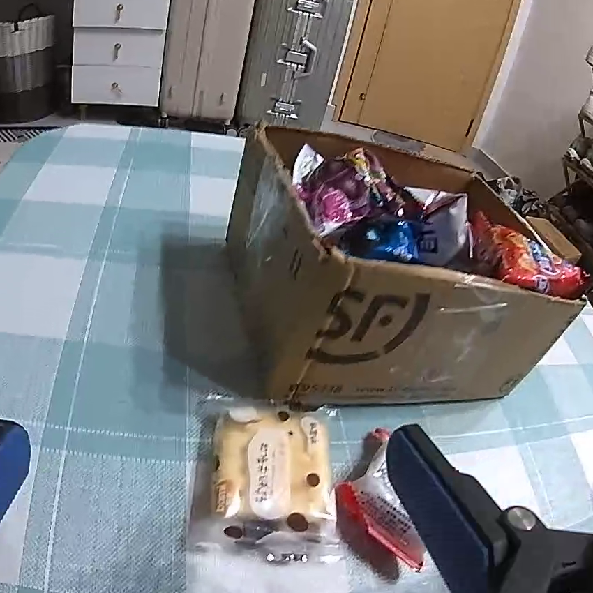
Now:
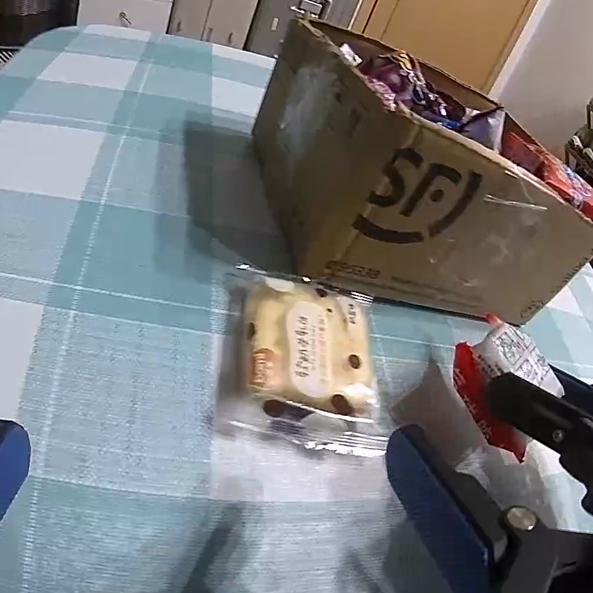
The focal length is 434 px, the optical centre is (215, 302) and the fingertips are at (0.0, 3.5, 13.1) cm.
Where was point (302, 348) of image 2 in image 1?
[262, 474]
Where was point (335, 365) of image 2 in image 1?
[293, 485]
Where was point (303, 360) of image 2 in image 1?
[262, 486]
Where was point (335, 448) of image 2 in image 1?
[295, 558]
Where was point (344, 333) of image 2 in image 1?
[304, 453]
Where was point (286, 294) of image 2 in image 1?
[250, 422]
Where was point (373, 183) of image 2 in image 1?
[320, 321]
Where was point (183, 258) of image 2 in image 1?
[158, 391]
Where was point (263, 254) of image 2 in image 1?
[234, 377]
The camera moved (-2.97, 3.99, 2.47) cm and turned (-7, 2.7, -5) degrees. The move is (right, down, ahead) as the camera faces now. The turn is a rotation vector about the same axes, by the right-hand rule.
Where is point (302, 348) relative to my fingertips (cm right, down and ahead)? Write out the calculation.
In image 1: (262, 474)
Lens distortion: small
Without the rotation = (262, 474) rotated by (7, -2.7, 5) degrees = (228, 417)
Parallax in x = 228 - 302 = -74 px
Pixels from centre = 228 - 215 = 13 px
Depth = (focal length × move right - pixels from centre × move ahead) / parallax = (434 × (-2.97) - 13 × 2.47) / (-74) = (-1288.98 - 32.11) / (-74) = -1321.09 / (-74) = 17.9 cm
Right of the camera = (x - centre x) × depth / focal length = (302 - 215) × 17.9 / 434 = 3.6 cm
Down from the camera = (y - centre y) × depth / focal length = (348 - 302) × 17.9 / 434 = 1.9 cm
Offset = (right, down, depth) - fingertips = (3.6, 1.9, 17.9) - (0.0, 3.5, 13.1) = (3.6, -1.6, 4.8) cm
If I closed now, would that point be between the fingertips? no
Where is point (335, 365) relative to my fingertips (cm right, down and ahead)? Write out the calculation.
In image 1: (293, 485)
Lens distortion: large, but it mostly cancels out here
Without the rotation = (293, 485) rotated by (7, -2.7, 5) degrees = (256, 429)
Parallax in x = 256 - 335 = -79 px
Pixels from centre = 256 - 215 = 41 px
Depth = (focal length × move right - pixels from centre × move ahead) / parallax = (434 × (-2.97) - 41 × 2.47) / (-79) = (-1288.98 - 101.27) / (-79) = -1390.25 / (-79) = 17.6 cm
Right of the camera = (x - centre x) × depth / focal length = (335 - 215) × 17.6 / 434 = 4.9 cm
Down from the camera = (y - centre y) × depth / focal length = (365 - 302) × 17.6 / 434 = 2.6 cm
Offset = (right, down, depth) - fingertips = (4.9, 2.6, 17.6) - (0.0, 3.5, 13.1) = (4.9, -0.9, 4.5) cm
If I closed now, would that point be between the fingertips? no
